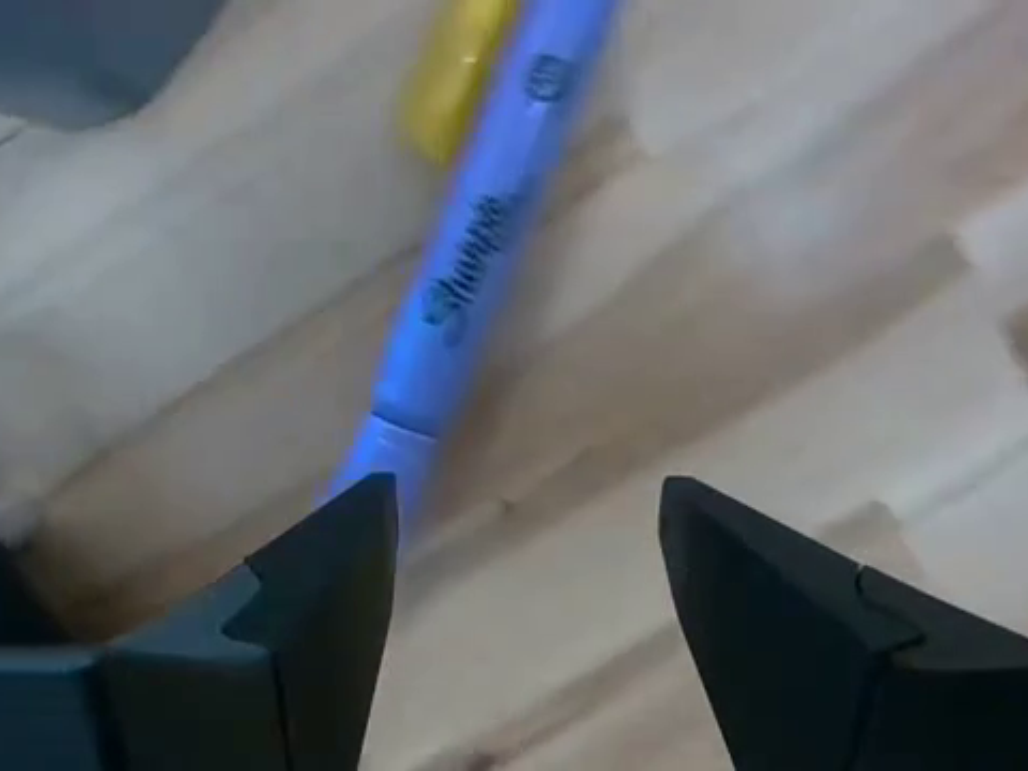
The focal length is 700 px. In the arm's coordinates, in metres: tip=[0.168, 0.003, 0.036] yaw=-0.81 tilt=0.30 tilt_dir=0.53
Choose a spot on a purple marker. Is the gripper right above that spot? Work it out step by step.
Purple marker: at (478, 236)
Going straight down, the gripper lands at: (513, 471)
Error right in the picture ≈ -0.009 m
Error up in the picture ≈ 0.047 m
Picture right, in the arm's axes = (cos(yaw), sin(yaw)) = (cos(-0.81), sin(-0.81)) = (0.689, -0.724)
Picture up, in the arm's axes = (-sin(yaw), cos(yaw)) = (0.724, 0.689)
Move = error right * picture right + error up * picture up = -0.009 * (0.689, -0.724) + 0.047 * (0.724, 0.689) = (0.028, 0.039) m
Target = tip + move = (0.168, 0.003) + (0.028, 0.039) = (0.196, 0.042) m
Distance to move = sqrt(0.028^2 + 0.039^2) = 0.048 m
Lined up (within 0.02 m)? 0.048 >= 0.02, so no
